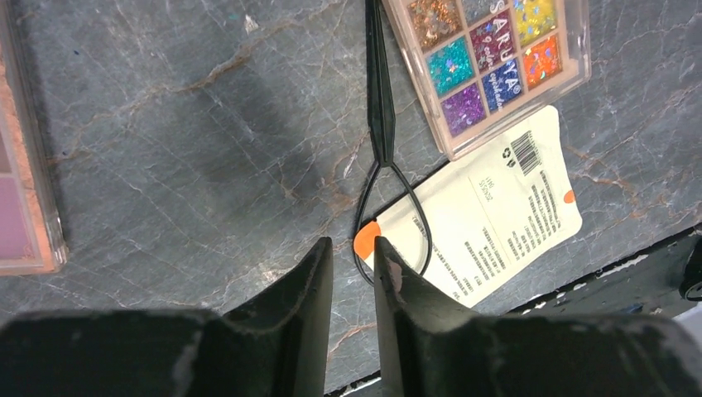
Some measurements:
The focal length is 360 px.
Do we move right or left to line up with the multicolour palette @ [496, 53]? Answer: The multicolour palette @ [496, 53] lies to the gripper's right.
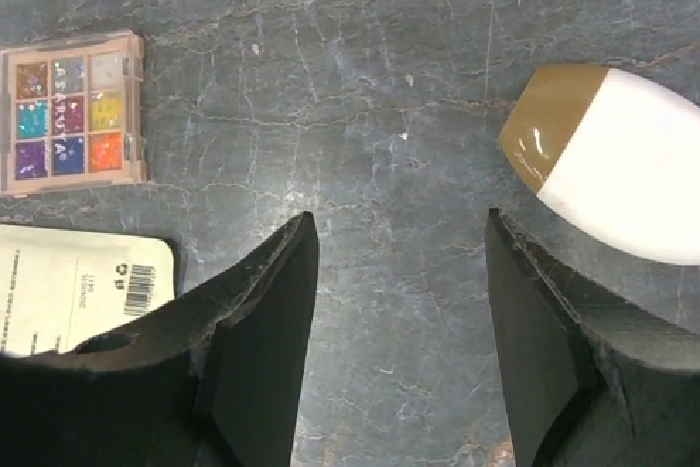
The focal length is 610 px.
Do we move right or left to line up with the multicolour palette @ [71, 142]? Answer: The multicolour palette @ [71, 142] lies to the gripper's left.
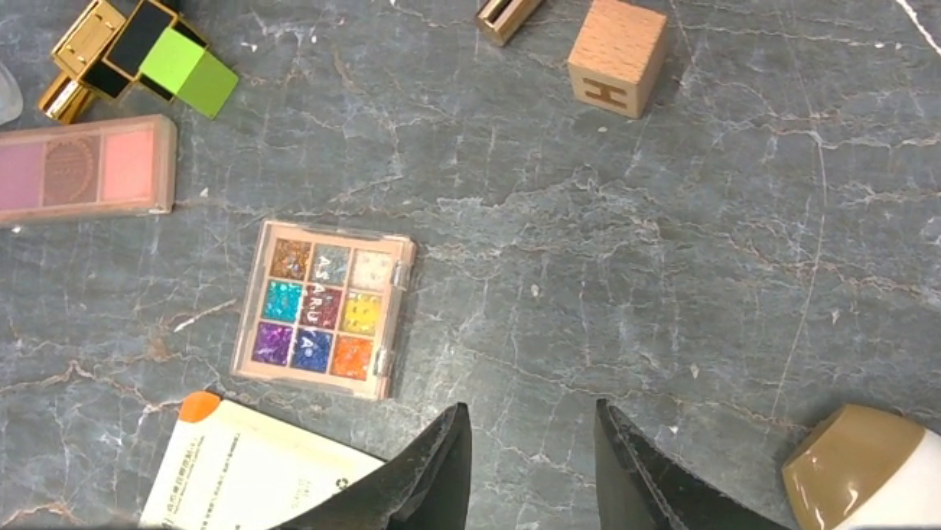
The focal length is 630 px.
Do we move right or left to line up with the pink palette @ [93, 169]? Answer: The pink palette @ [93, 169] lies to the gripper's left.
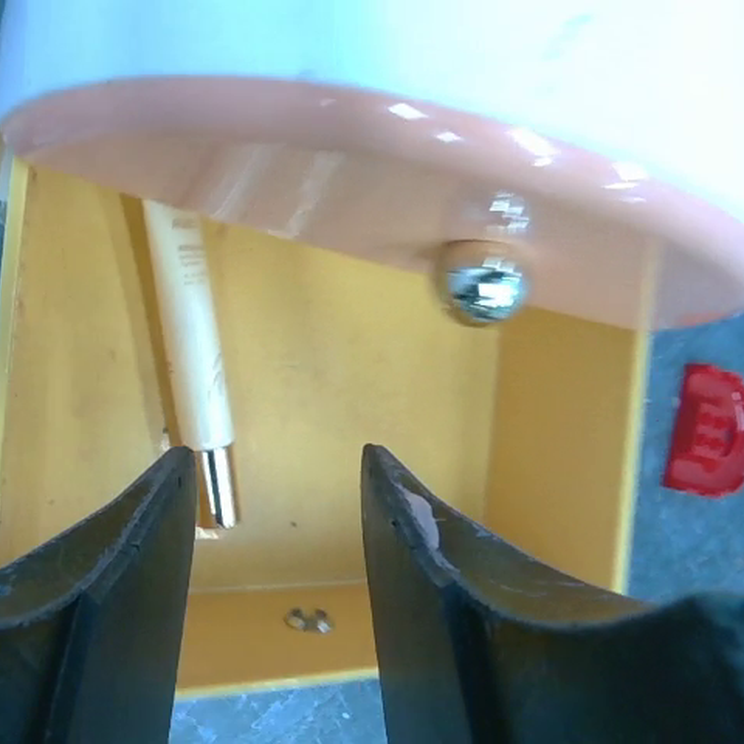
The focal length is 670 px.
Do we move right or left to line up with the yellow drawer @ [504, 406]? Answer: The yellow drawer @ [504, 406] lies to the gripper's right.
